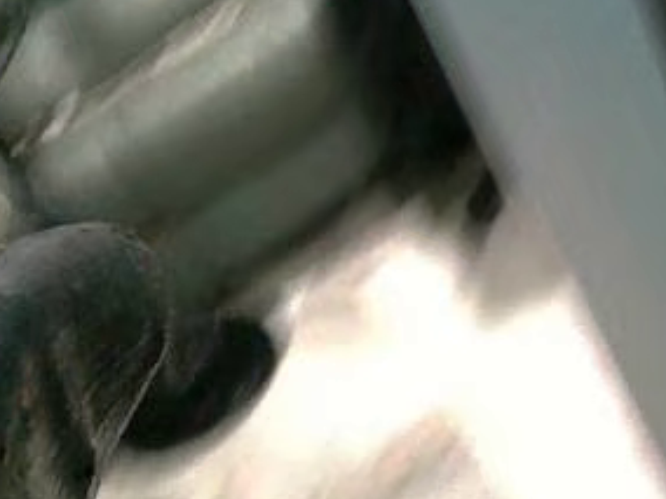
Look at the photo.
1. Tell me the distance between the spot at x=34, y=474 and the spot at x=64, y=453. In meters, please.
0.007 meters
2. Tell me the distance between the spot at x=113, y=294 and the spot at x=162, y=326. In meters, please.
0.013 meters
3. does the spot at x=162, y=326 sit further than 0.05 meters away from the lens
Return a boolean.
true
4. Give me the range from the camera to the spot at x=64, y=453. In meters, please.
0.082 meters
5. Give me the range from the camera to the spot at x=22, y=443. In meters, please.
0.074 meters
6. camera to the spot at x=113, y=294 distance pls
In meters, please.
0.088 meters
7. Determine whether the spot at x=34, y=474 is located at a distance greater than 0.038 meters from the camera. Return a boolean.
true
